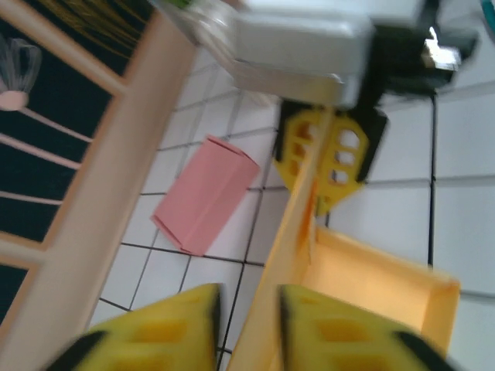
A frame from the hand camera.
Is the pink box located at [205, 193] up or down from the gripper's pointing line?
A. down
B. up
A
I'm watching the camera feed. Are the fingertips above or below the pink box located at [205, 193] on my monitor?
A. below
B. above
A
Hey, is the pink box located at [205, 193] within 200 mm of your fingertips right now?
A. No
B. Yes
A
